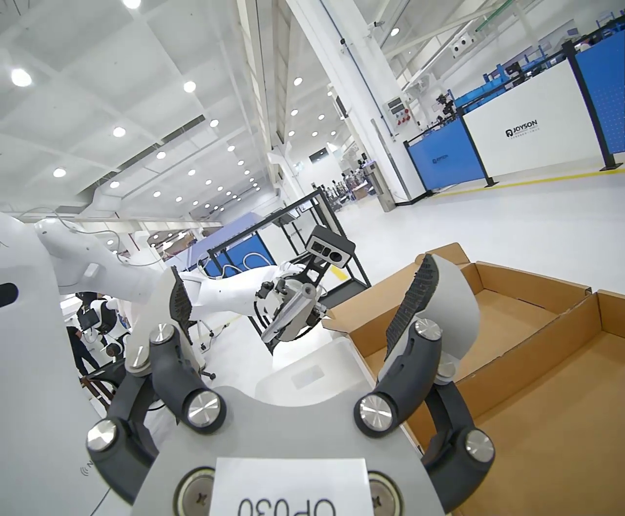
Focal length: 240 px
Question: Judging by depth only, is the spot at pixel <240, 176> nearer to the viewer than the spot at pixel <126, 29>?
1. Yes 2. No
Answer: 2

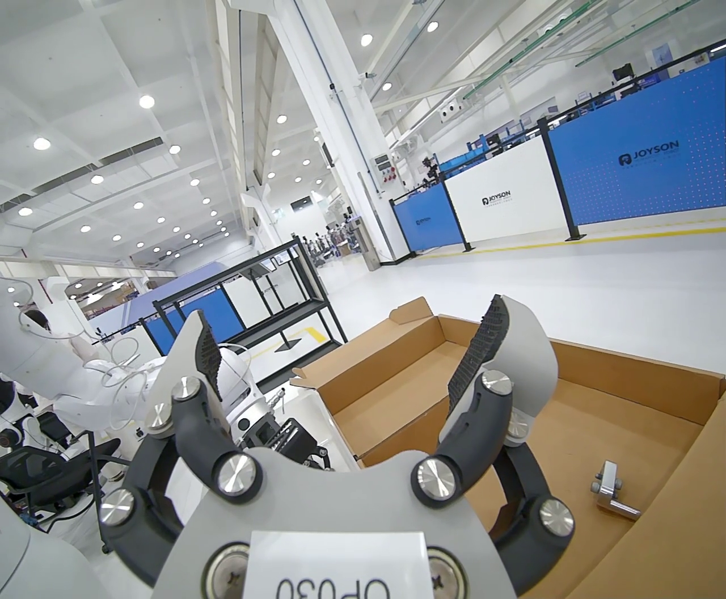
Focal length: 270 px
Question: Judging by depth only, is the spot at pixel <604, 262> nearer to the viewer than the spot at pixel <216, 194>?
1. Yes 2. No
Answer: 1

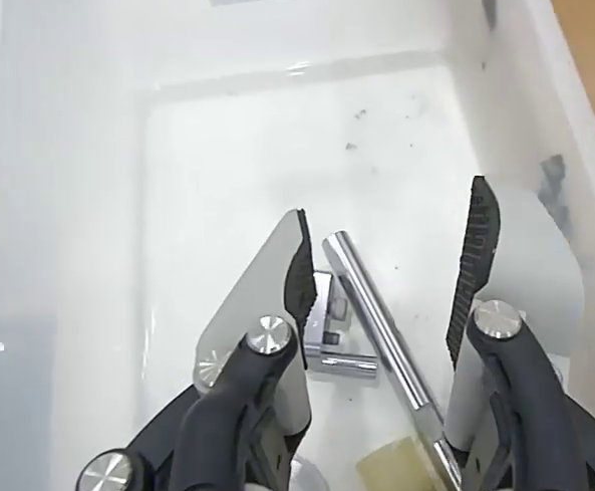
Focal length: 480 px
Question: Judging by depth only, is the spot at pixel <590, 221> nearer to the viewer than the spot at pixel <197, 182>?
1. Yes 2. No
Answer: 1

